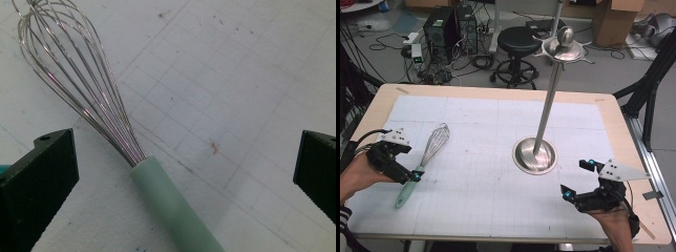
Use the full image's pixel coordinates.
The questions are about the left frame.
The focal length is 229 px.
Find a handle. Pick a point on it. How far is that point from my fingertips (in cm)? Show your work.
Where the fingertips would meet: pixel (182, 141), depth ≈ 11.4 cm
Handle: pixel (171, 210), depth ≈ 14.7 cm
Forward = object depth - fingertip depth = 14.7 - 11.4 = 3.3 cm
Right of the fingertips ≈ -0.4 cm
Down from the fingertips ≈ 4.7 cm
Total distance = sqrt(forward^2 + right^2 + down^2) = sqrt(3.3^2 + (-0.4)^2 + 4.7^2) = 5.8 cm
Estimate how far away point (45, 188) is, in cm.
7.1
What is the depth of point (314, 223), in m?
0.168
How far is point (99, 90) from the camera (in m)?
0.197
